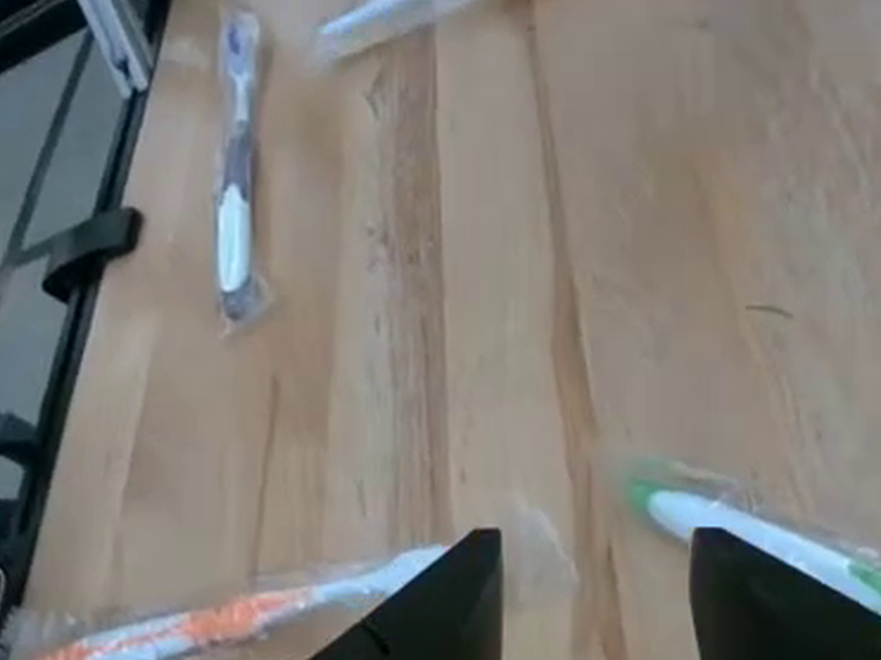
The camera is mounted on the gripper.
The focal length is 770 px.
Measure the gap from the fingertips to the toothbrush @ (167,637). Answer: Approximately 19.4 centimetres.
